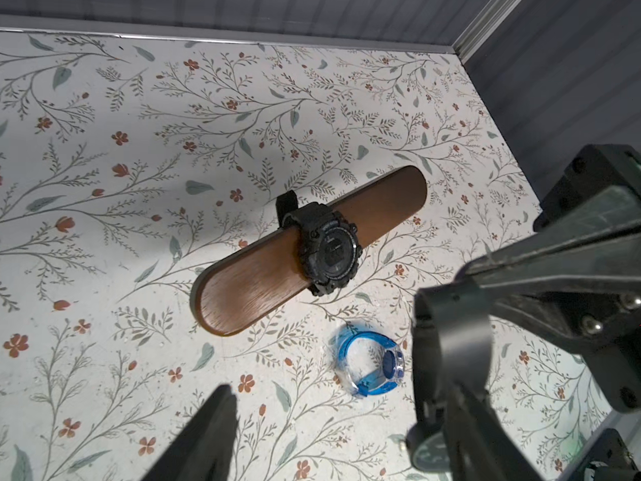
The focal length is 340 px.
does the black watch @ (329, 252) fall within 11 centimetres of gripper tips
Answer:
No
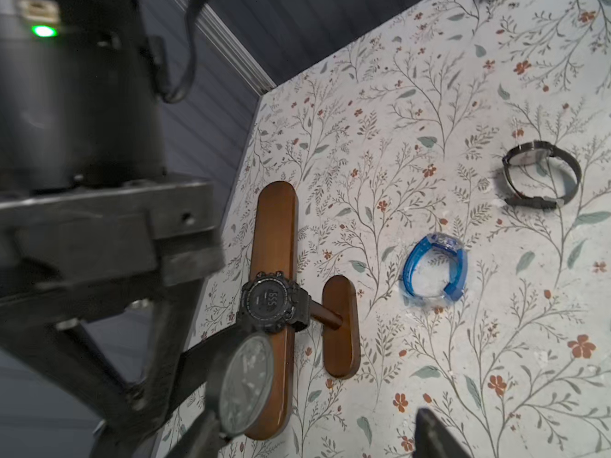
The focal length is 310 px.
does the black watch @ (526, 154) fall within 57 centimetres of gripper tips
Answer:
Yes
